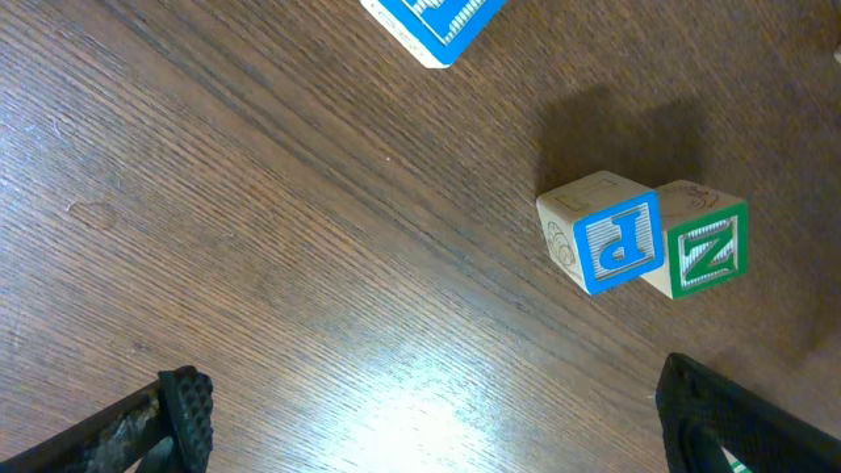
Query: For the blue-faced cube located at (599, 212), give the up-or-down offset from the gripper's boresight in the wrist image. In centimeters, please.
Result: up by 1.9
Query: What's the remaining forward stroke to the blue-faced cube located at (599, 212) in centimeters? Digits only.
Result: 5.6
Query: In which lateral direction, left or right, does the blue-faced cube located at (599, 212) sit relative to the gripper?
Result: right
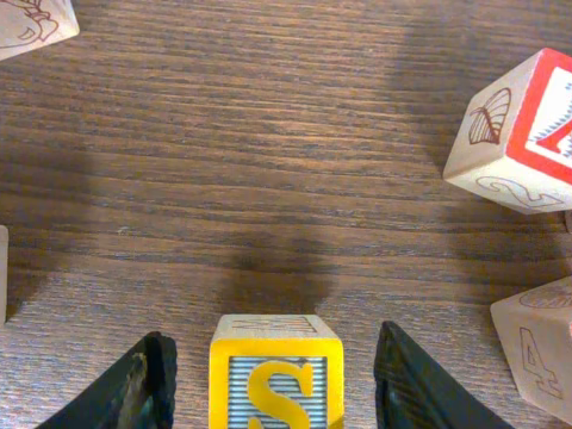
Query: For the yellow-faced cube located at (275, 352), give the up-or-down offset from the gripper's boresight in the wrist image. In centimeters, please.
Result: up by 1.2
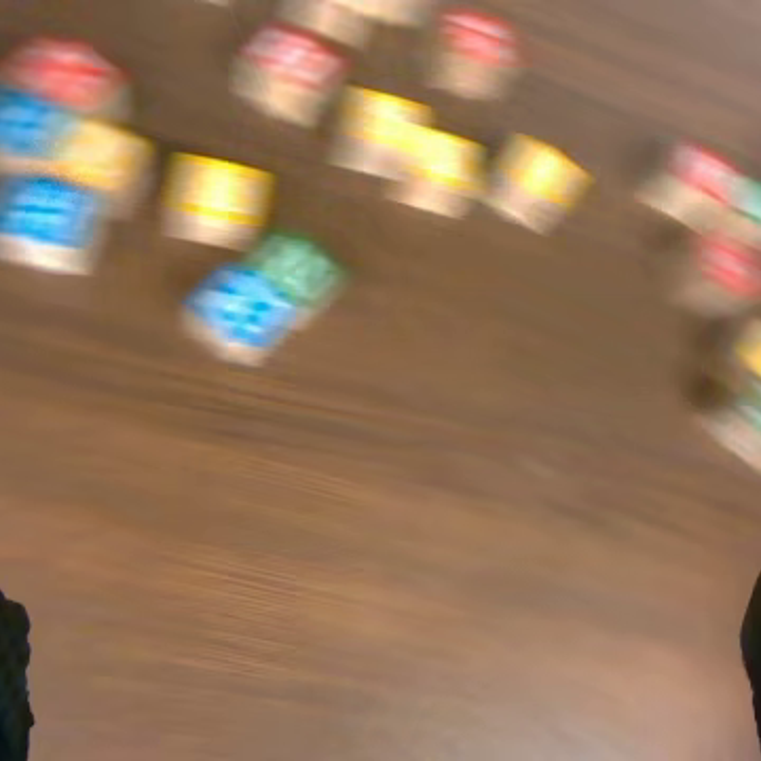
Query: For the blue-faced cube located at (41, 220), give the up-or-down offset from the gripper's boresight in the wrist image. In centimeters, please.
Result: up by 0.4
